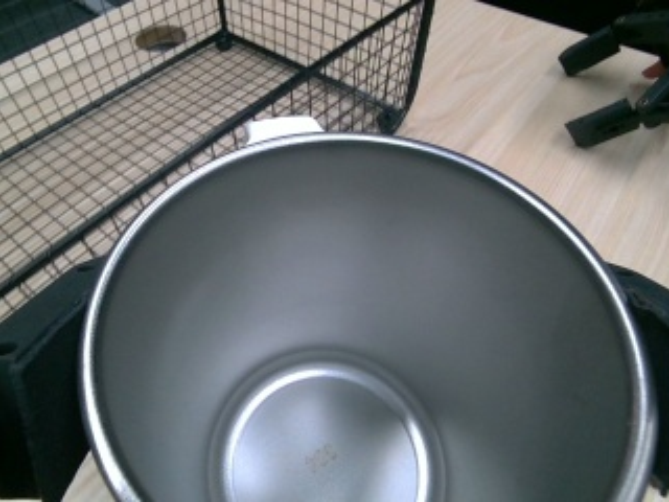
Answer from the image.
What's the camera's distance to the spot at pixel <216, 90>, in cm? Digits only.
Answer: 37.4
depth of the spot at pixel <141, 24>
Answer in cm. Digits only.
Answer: 43.4
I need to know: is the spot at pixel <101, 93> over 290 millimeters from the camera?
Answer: Yes
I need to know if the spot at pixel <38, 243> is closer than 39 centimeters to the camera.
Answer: Yes
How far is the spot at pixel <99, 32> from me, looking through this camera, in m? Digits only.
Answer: 0.397
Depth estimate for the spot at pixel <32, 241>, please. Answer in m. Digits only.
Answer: 0.273
